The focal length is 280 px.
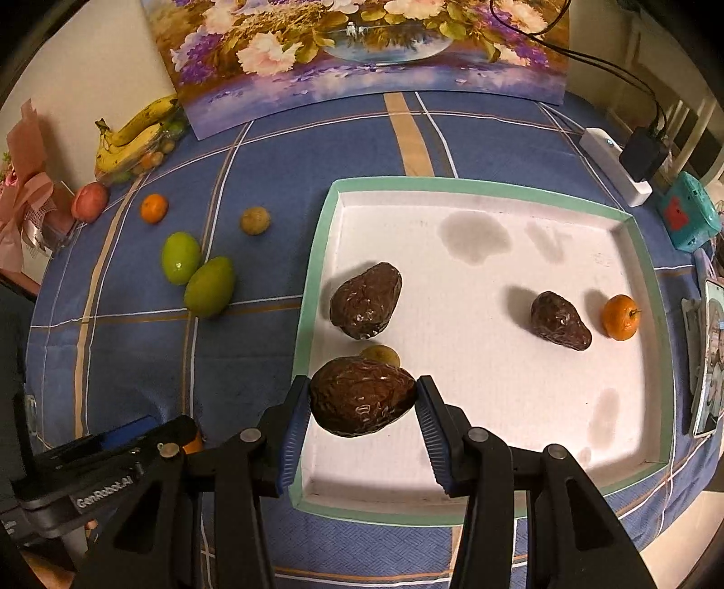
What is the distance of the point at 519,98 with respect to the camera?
272mm

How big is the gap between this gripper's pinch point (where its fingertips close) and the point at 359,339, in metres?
0.04

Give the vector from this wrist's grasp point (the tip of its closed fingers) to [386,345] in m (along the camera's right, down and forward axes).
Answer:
(0.016, -0.014, 0.052)

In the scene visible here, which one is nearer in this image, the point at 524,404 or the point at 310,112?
the point at 524,404

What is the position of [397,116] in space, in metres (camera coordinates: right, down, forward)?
(0.043, -0.226, 0.263)

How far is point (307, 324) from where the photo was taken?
0.17 meters

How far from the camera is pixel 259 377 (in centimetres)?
18.7

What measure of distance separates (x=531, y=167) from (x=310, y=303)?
0.839 ft

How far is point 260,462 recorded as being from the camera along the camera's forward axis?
0.226 ft

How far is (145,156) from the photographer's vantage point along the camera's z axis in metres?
0.30

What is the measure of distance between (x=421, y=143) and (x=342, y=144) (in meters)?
0.08

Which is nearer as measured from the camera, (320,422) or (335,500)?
(320,422)

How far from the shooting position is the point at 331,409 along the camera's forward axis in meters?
0.10

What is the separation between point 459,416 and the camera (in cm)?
8.7

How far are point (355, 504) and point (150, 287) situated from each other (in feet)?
0.91

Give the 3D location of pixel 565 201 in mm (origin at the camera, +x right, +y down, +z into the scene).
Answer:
(175, -94, 176)

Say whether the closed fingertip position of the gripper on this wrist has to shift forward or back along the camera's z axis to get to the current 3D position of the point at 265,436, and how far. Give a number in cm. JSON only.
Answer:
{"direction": "back", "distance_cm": 5.2}

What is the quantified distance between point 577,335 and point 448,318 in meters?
0.09

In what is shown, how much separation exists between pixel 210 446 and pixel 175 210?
0.873 ft

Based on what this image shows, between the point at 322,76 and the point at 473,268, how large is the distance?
1.052 feet

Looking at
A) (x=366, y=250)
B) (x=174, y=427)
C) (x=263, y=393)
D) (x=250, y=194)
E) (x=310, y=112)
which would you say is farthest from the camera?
(x=310, y=112)

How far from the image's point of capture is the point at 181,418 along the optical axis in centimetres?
15.0

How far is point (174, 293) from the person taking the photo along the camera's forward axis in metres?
0.22

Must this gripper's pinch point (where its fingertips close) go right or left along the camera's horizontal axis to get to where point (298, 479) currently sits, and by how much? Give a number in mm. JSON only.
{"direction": "left", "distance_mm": 38}

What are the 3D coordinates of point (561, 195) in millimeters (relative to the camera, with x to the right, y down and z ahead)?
(168, -97, 172)

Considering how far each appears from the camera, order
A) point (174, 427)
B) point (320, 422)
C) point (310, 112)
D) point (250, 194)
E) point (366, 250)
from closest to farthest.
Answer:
point (320, 422)
point (174, 427)
point (366, 250)
point (250, 194)
point (310, 112)

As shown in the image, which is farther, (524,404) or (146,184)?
(146,184)
